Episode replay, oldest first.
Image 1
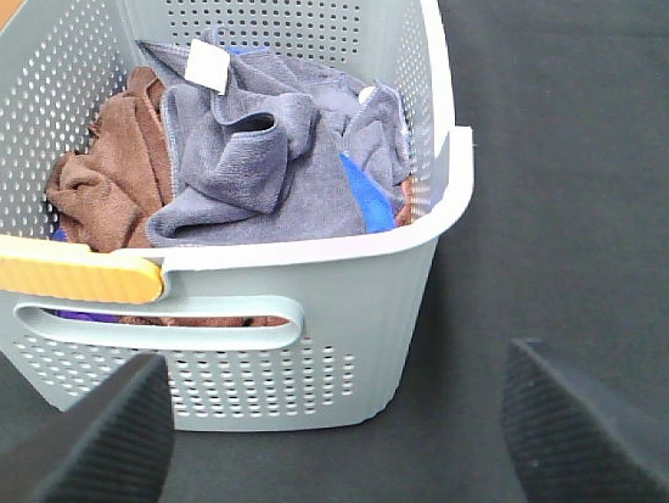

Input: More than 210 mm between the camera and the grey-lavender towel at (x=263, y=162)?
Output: Yes.
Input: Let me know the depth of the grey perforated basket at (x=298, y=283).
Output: Depth: 238 mm.
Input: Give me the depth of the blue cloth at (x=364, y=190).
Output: Depth: 430 mm.
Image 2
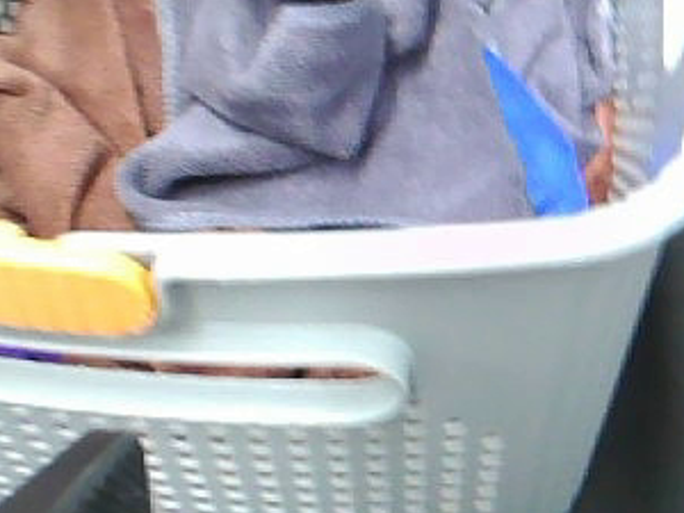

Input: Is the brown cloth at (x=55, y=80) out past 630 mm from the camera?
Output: No.
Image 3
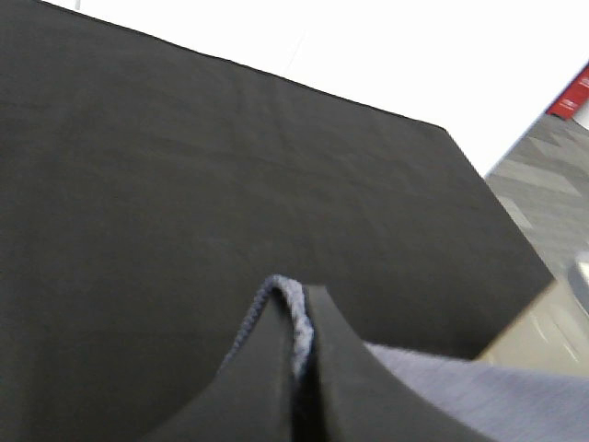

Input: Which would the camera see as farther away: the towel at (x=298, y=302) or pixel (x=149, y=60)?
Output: The farther one is pixel (x=149, y=60).
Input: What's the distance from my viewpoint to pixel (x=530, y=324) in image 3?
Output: Approximately 448 mm.
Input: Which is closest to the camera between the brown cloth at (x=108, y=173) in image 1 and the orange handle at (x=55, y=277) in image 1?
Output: Pretty sure it's the orange handle.
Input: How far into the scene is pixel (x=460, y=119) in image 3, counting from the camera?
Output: Approximately 1250 mm.
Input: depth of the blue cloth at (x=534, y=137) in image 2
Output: 419 mm, roughly.
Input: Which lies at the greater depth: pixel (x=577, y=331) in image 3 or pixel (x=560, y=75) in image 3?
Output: Looks like pixel (x=560, y=75) in image 3.
